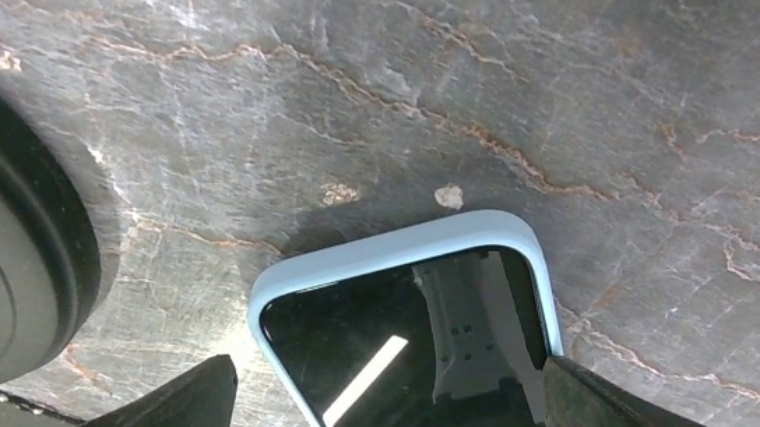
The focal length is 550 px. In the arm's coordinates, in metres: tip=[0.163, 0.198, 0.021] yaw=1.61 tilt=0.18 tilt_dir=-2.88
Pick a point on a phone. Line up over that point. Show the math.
Phone: at (408, 338)
Where the gripper would land: (389, 358)
Offset right in the picture: about 0.005 m
Offset up in the picture: about 0.009 m
Picture right, in the arm's axes = (cos(yaw), sin(yaw)) = (cos(1.61), sin(1.61)) = (-0.039, 0.999)
Picture up, in the arm's axes = (-sin(yaw), cos(yaw)) = (-0.999, -0.039)
Move = offset right * picture right + offset up * picture up = 0.005 * (-0.039, 0.999) + 0.009 * (-0.999, -0.039) = (-0.009, 0.005) m
New position = tip + move = (0.163, 0.198) + (-0.009, 0.005) = (0.154, 0.203) m
Length of the move = sqrt((-0.009)^2 + 0.005^2) = 0.010 m
Lined up to begin with (within 0.02 m)? 0.010 < 0.02, so yes
